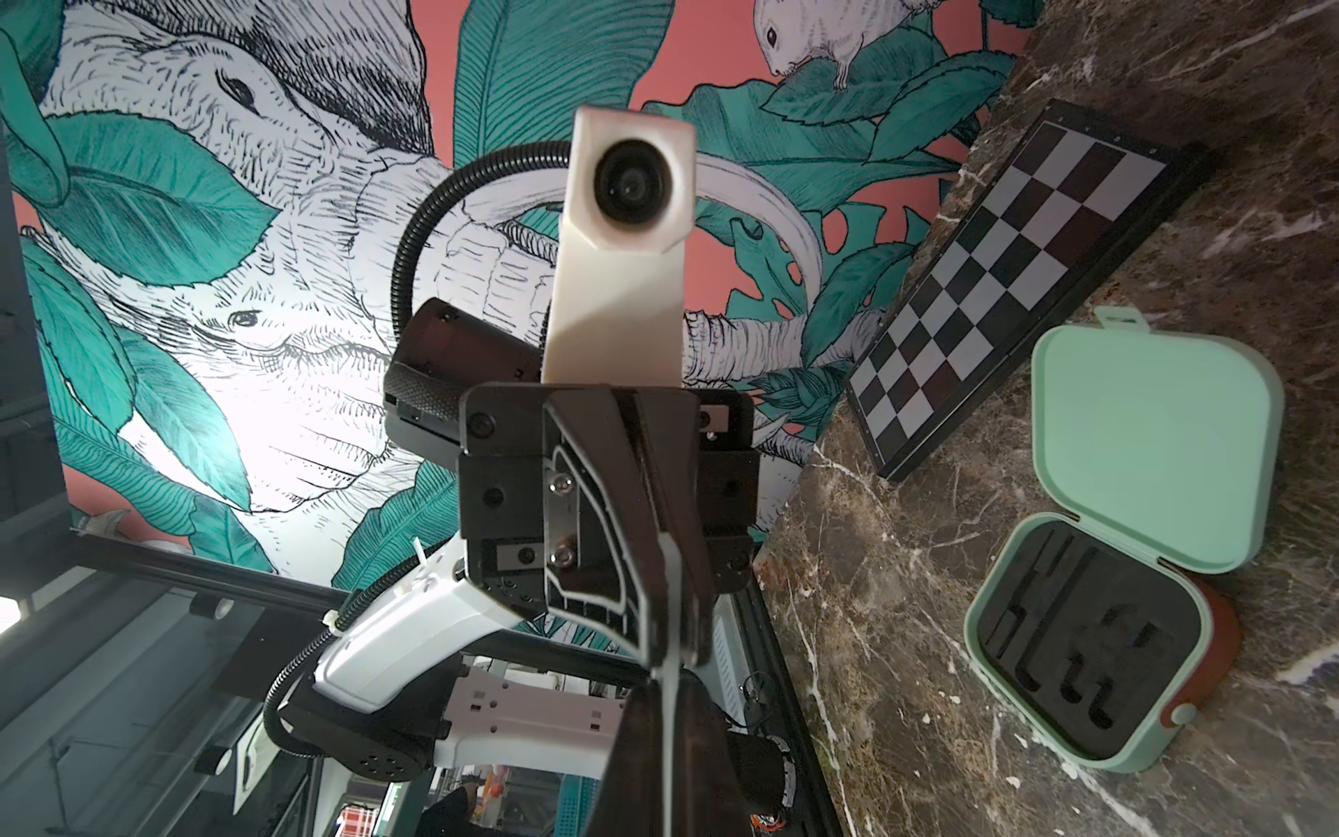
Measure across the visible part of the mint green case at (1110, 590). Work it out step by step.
True size ~ 21.1 cm
Edges: (1068, 757), (1175, 333)
Size in the image = sqrt((1175 - 1068)**2 + (757 - 333)**2) = 437 px
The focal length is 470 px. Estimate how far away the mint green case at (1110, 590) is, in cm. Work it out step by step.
Distance from the camera = focal length * true size / size in the image = 470 * 21.1 / 437 = 22.7 cm
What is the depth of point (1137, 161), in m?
0.297
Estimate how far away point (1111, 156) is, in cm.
31.3
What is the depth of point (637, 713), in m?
0.079
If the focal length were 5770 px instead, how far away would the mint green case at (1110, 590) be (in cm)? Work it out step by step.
Distance from the camera = focal length * true size / size in the image = 5770 * 21.1 / 437 = 278.6 cm
